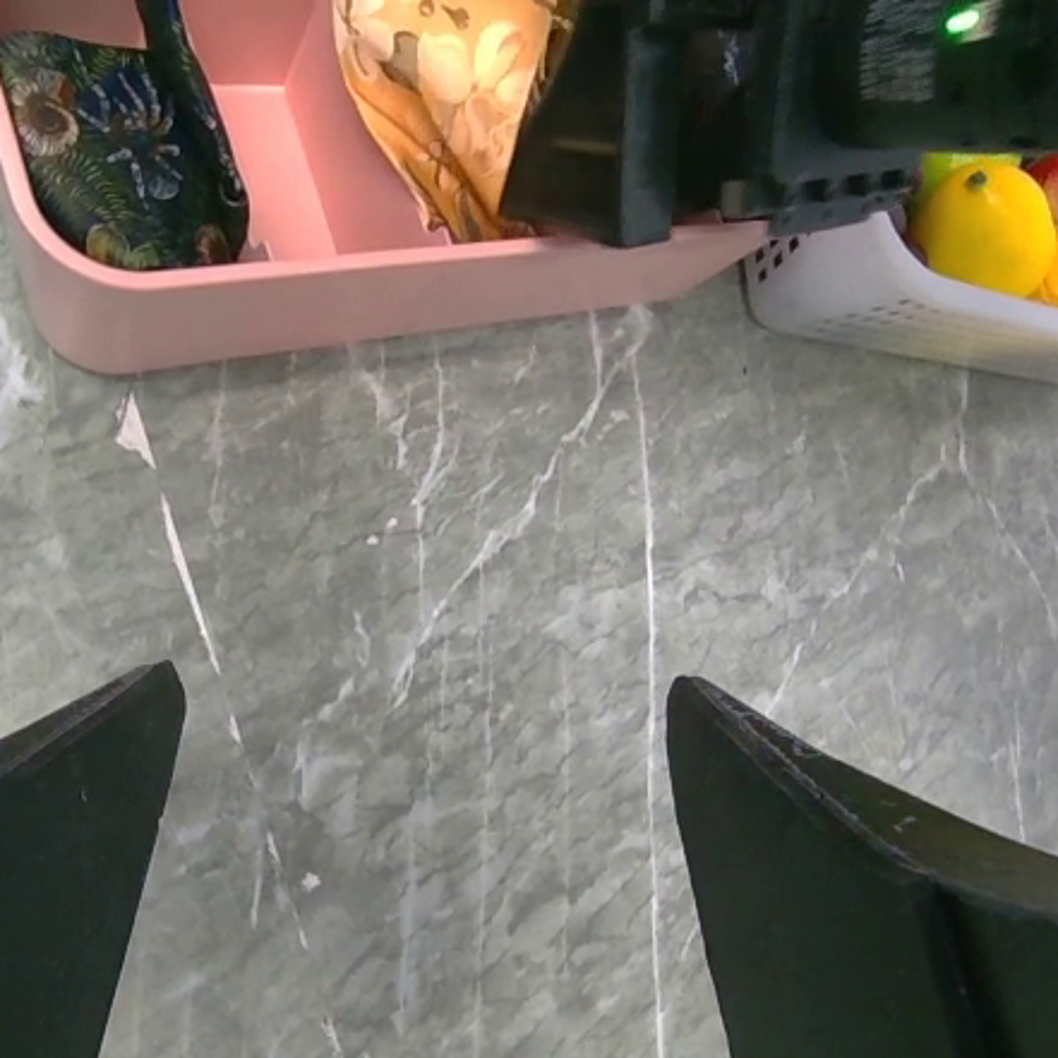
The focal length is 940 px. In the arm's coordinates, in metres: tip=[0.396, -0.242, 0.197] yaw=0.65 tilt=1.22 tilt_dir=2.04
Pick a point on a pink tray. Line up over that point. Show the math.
Pink tray: pixel (351, 269)
Where the gripper would land: (196, 776)
Offset right in the image: about 0.012 m
Offset up in the image: about 0.134 m
Image right, in the arm's axes = (cos(yaw), sin(yaw)) = (cos(0.65), sin(0.65)) = (0.796, 0.605)
Image up, in the arm's axes = (-sin(yaw), cos(yaw)) = (-0.605, 0.796)
Move = offset right * image right + offset up * image up = 0.012 * (0.796, 0.605) + 0.134 * (-0.605, 0.796) = (-0.072, 0.114) m
Goal = tip + move = (0.396, -0.242) + (-0.072, 0.114) = (0.324, -0.128) m
Distance to move = sqrt((-0.072)^2 + 0.114^2) = 0.135 m
Lined up already (within 0.02 m)? 0.135 >= 0.02, so no
